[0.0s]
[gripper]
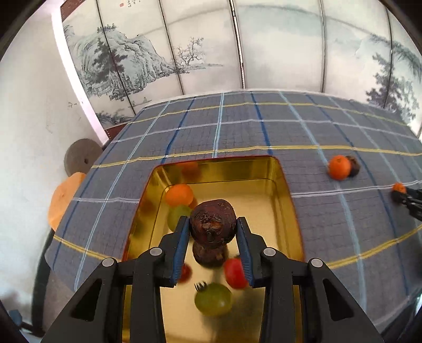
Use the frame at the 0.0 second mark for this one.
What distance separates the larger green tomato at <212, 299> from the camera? 4.6 inches, roughly.
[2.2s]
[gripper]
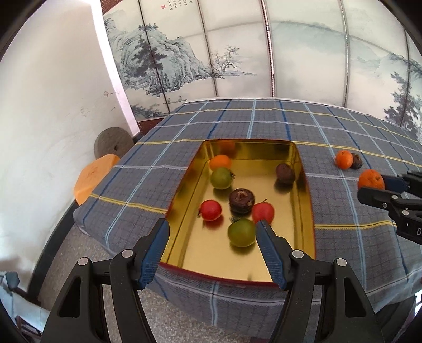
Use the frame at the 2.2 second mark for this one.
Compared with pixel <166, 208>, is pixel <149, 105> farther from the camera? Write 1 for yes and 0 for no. 1
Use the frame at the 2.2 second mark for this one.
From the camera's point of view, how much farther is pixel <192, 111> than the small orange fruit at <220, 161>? 12.1 inches, approximately.
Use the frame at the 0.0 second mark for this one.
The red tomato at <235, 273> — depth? About 5.3 inches.
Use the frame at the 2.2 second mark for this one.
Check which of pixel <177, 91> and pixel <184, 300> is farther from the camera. It would be pixel <177, 91>.
